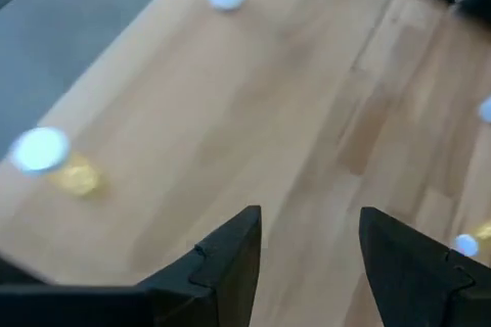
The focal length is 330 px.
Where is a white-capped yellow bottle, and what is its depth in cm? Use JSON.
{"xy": [44, 156], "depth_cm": 18.1}
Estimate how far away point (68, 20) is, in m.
1.464
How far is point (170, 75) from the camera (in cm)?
27.9
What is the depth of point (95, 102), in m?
0.262
